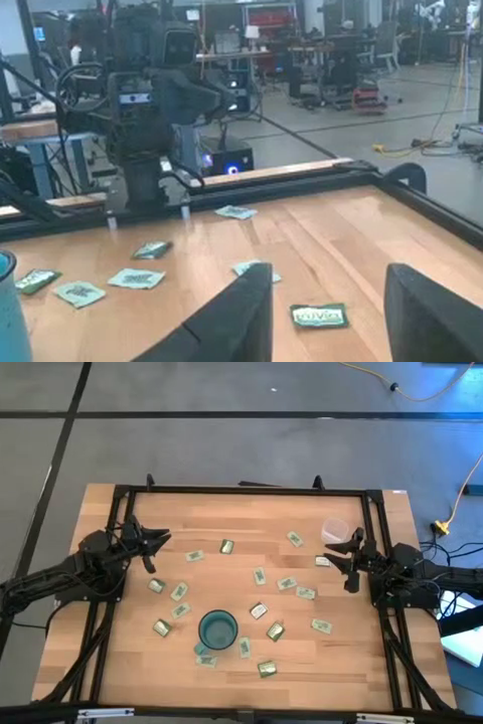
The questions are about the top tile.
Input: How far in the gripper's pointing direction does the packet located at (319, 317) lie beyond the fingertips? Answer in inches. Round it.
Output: Looks like 11 in.
